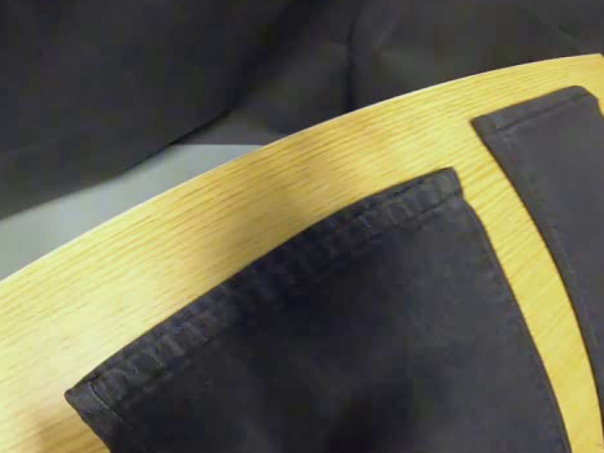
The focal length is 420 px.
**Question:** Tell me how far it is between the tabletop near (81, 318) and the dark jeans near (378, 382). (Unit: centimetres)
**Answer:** Around 13.1 cm.

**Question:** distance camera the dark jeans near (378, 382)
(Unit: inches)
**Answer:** Around 6.6 in.

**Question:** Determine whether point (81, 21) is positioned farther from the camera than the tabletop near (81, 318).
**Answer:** Yes.

